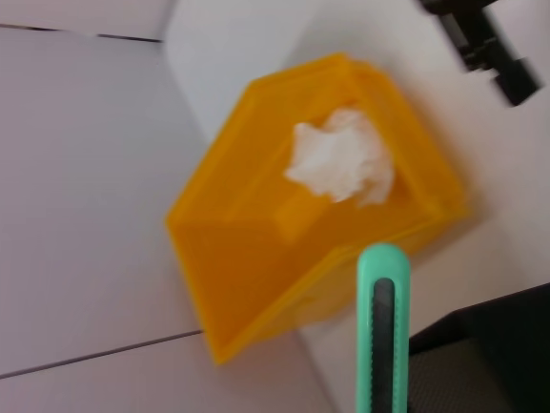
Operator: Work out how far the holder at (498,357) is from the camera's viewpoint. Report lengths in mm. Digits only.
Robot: 279
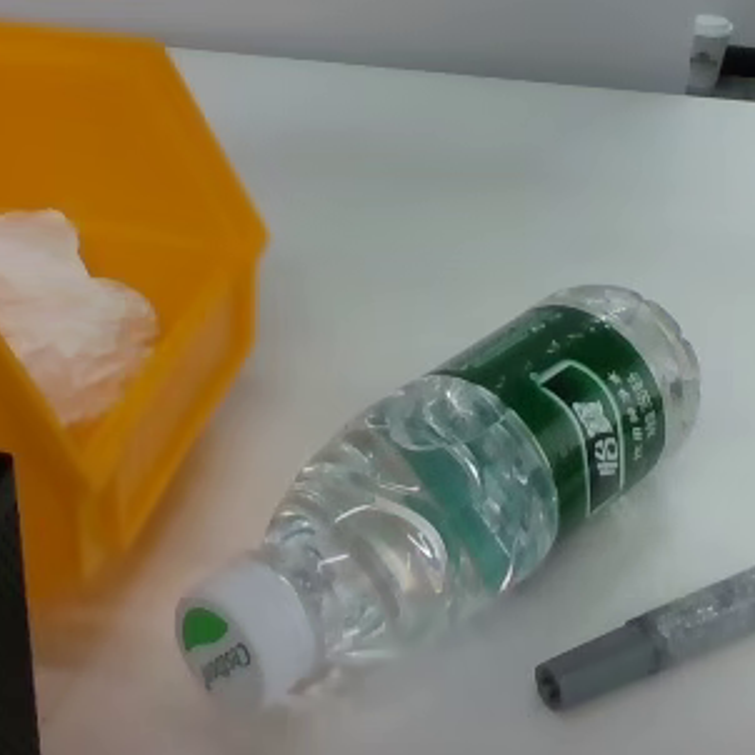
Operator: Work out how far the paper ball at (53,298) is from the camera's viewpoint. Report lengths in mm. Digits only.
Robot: 448
